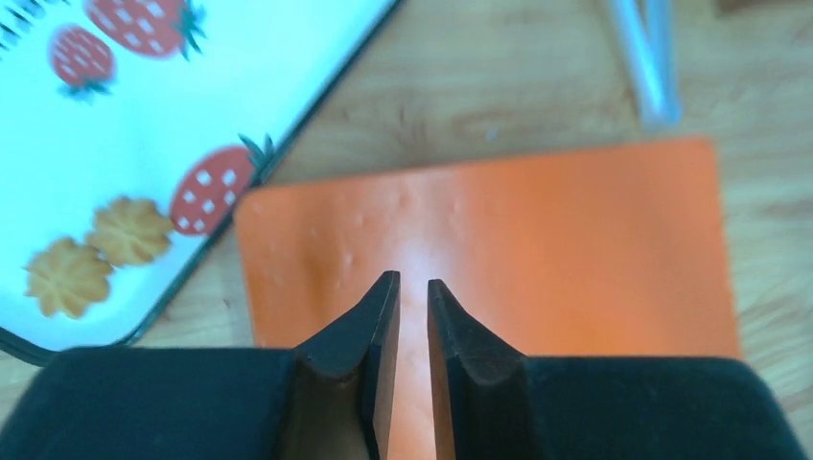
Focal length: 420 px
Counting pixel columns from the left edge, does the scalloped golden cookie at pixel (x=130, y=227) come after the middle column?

no

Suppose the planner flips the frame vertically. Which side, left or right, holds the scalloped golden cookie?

left

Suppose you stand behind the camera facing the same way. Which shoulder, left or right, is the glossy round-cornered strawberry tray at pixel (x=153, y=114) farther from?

right

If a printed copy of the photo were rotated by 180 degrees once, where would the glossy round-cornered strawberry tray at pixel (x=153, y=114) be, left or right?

right

